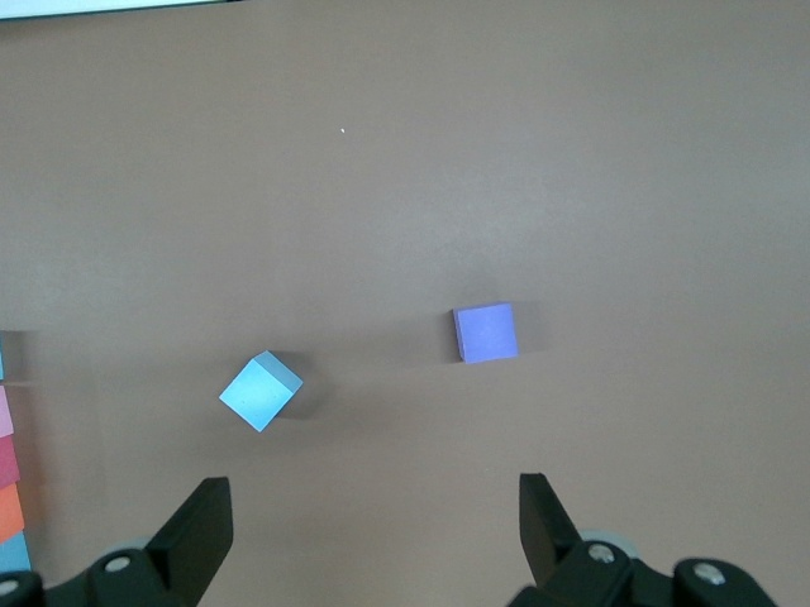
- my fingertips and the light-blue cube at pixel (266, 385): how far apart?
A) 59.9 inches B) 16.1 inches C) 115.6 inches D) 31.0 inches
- B
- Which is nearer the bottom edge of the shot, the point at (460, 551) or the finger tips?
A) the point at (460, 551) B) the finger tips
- A
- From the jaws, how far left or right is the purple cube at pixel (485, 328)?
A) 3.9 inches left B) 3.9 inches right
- B
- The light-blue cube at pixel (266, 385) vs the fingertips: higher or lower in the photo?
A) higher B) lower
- A
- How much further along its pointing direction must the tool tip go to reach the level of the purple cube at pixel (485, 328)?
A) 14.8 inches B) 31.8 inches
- A
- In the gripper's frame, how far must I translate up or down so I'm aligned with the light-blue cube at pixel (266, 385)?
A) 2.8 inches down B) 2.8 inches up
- A
